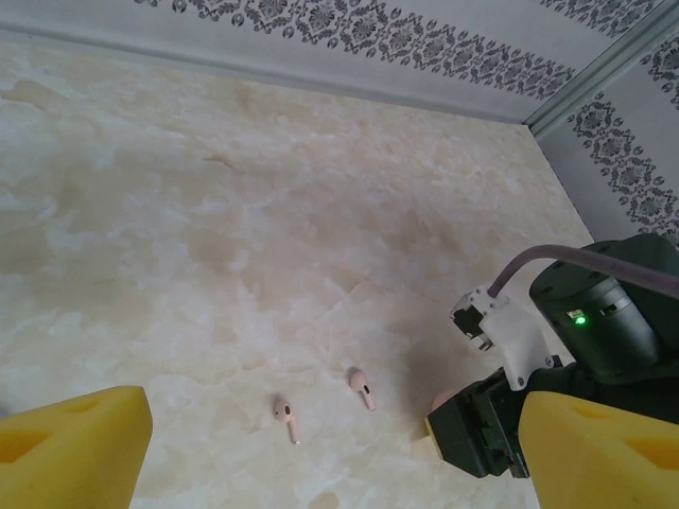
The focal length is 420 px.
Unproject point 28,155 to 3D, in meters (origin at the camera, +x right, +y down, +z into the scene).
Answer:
(-0.231, -0.078, 0.313)

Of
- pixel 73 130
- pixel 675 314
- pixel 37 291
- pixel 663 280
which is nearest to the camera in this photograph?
pixel 663 280

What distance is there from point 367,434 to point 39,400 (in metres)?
0.231

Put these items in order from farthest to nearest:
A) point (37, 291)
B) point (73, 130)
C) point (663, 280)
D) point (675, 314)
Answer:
1. point (73, 130)
2. point (37, 291)
3. point (675, 314)
4. point (663, 280)

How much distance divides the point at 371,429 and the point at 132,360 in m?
0.192

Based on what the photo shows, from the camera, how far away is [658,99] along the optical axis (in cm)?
64.6

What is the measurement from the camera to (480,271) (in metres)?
0.500

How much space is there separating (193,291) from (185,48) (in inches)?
11.20

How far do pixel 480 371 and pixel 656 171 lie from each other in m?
0.497

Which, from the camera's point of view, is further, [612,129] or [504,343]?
[612,129]

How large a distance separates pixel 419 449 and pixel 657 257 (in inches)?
9.38

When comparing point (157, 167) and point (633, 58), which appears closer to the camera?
point (157, 167)

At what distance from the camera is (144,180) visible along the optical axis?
0.349 meters

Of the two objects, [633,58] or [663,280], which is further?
[633,58]

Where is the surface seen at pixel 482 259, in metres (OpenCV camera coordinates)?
(0.184, 0.002, 0.512)

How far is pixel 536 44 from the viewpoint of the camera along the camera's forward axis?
613mm

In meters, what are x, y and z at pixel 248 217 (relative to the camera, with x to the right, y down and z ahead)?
(-0.076, -0.037, 0.381)

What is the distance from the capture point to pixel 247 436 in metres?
0.295

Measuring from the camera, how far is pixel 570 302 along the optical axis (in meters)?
0.218

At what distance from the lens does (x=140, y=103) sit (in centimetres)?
38.3

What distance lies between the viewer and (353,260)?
417 millimetres

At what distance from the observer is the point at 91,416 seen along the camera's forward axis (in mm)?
77

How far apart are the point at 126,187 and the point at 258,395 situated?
19.8 cm
